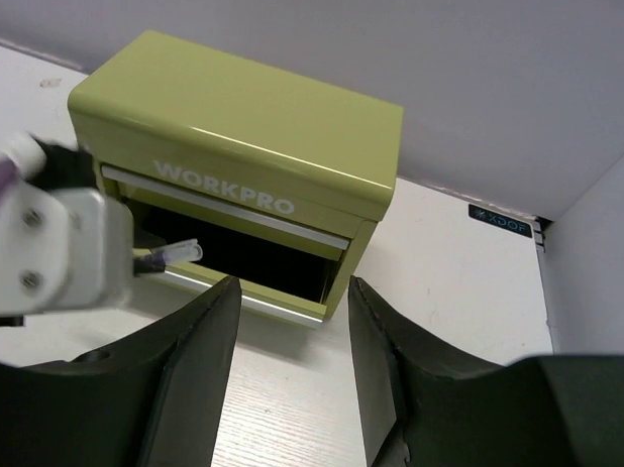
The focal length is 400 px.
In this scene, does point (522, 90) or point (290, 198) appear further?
point (522, 90)

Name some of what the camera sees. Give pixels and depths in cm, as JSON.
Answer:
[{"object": "chest", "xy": [240, 126], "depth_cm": 33.2}, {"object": "open drawer", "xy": [250, 262], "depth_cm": 46.6}]

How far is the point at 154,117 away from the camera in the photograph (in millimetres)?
320

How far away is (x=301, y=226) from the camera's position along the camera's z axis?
1.200 ft

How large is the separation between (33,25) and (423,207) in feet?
2.40

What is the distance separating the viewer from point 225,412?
0.38 meters

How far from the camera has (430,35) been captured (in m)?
0.54

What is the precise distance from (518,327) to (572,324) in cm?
9.7

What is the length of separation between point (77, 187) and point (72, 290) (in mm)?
35

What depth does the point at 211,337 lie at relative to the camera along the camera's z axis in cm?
10.6

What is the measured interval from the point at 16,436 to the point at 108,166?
36.9cm

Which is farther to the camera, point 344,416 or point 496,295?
point 496,295

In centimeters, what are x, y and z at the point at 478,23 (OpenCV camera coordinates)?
(21.3, -27.0, 51.0)

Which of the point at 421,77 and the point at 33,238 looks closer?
the point at 33,238

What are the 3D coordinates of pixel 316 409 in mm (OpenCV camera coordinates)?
(5, 180, 399)

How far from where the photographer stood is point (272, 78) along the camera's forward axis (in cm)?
38.8

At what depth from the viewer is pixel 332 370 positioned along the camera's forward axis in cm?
42.9

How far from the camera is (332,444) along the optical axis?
0.38m
